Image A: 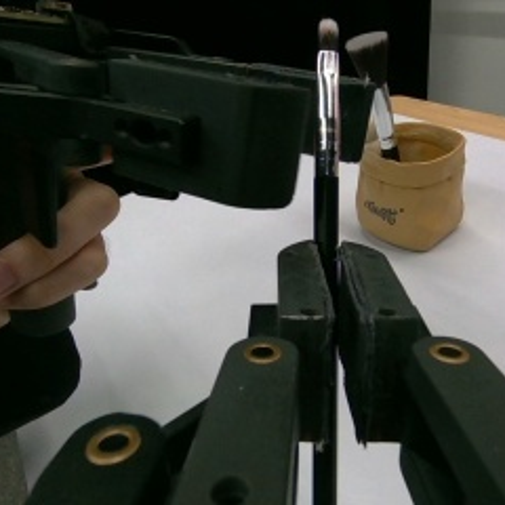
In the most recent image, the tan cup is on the right.
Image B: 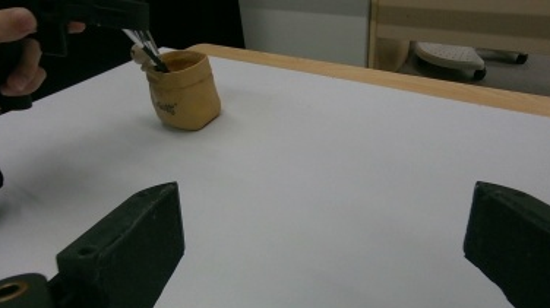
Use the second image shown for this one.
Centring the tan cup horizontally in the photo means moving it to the right.
